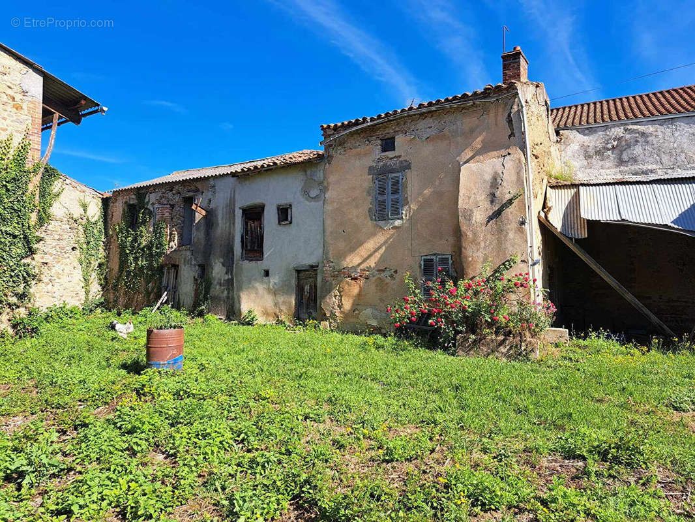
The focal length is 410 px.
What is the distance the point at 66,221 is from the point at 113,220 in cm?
217

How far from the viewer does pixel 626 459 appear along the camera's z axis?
4.15 m

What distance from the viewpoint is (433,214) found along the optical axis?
35.4ft

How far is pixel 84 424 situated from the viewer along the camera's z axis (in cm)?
534

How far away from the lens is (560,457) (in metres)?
4.34

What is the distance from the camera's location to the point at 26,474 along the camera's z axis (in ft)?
13.8

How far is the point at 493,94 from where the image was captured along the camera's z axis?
32.7 feet

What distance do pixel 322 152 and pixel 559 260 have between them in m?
8.57

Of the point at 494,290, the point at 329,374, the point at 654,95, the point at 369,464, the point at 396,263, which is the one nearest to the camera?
the point at 369,464

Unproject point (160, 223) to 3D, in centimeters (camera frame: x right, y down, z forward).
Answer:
(-760, -152, 1650)

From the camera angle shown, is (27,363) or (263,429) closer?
(263,429)

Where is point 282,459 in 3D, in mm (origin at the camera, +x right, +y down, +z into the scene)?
(-705, 2151, 4410)

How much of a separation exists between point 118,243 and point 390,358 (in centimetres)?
1378

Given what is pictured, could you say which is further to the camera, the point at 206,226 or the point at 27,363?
the point at 206,226

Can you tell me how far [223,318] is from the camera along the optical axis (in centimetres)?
1473

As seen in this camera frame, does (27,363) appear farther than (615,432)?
Yes

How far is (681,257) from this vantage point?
1211 centimetres

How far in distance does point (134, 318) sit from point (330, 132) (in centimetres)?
923

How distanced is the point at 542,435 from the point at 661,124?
44.5 ft

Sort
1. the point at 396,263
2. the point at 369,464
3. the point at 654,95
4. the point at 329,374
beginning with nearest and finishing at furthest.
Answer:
the point at 369,464 → the point at 329,374 → the point at 396,263 → the point at 654,95

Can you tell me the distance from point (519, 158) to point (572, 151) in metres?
6.72

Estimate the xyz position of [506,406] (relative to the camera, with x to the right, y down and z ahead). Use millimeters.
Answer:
(2178, 1982, 5543)

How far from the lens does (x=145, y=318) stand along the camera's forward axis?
14352 mm
